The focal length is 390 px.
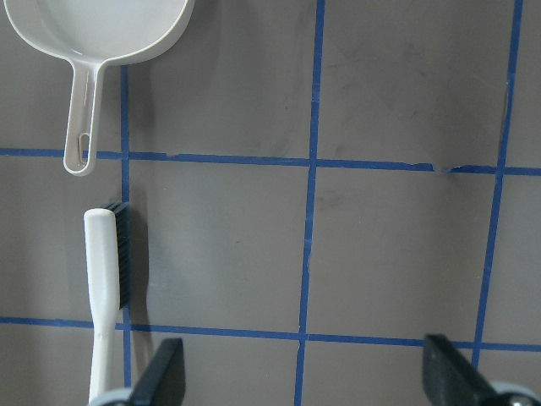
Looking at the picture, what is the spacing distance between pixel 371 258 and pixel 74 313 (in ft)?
1.370

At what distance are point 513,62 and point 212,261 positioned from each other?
45.4cm

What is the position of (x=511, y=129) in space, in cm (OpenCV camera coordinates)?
(29.4, -8.8, 48.5)

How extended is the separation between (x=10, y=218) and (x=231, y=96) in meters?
0.344

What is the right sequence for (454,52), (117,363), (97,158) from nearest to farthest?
(454,52)
(97,158)
(117,363)

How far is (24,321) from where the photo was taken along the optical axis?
552 millimetres

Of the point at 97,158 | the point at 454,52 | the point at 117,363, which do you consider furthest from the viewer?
the point at 117,363

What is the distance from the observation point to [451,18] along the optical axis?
1.536 ft

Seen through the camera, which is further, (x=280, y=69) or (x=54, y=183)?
(x=54, y=183)

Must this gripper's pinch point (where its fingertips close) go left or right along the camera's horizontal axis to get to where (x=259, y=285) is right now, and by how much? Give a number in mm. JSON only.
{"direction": "left", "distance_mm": 33}

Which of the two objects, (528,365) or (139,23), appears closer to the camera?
(139,23)

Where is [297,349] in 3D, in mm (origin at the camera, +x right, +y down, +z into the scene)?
(30, 207, 541)

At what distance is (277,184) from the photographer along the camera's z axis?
507 mm

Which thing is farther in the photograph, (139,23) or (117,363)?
(117,363)

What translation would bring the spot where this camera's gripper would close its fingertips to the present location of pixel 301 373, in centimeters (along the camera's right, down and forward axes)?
(2.5, 18.2, 38.6)

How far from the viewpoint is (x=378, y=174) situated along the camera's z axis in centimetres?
50.0

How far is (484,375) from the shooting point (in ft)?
1.757

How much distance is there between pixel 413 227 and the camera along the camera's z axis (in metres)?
0.509

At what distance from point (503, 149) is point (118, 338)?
1.875 ft

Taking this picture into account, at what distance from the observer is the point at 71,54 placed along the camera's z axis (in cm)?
46.1

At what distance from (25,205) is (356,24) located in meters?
0.490

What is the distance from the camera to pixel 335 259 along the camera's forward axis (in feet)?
1.703

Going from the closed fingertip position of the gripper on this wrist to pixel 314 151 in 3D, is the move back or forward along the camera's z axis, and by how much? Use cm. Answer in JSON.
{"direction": "forward", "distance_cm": 33.9}

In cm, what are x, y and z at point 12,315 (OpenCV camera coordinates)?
(-37.4, 16.3, 55.1)

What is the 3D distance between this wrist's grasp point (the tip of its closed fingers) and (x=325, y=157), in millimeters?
362

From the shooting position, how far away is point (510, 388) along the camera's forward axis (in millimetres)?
537

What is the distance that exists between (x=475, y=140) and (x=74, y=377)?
637 mm
